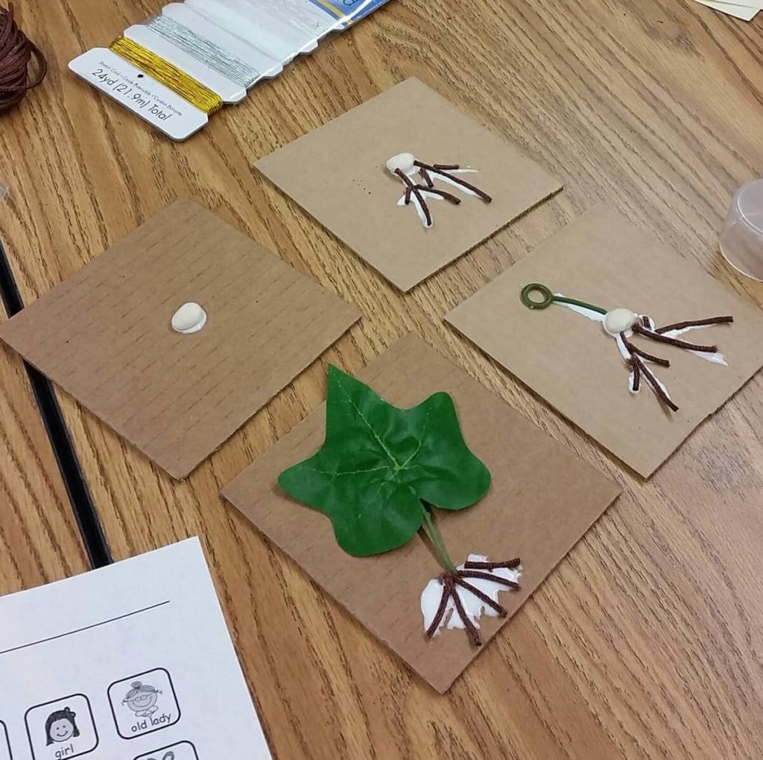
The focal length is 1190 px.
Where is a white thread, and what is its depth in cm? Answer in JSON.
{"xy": [205, 51], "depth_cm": 59.9}
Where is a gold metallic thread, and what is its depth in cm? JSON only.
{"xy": [168, 74], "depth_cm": 58.9}
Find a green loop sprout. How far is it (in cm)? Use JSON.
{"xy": [551, 298], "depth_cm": 52.3}
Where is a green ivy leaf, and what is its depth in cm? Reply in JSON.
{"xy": [385, 466], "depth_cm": 47.0}
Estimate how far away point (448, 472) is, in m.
0.470
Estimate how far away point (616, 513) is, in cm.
47.5
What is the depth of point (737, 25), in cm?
63.3
